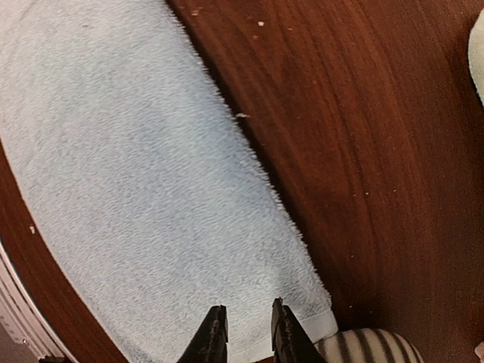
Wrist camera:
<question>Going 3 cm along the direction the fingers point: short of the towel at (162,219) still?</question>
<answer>yep</answer>
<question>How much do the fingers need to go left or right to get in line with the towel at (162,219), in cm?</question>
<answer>4.8 cm to the left</answer>
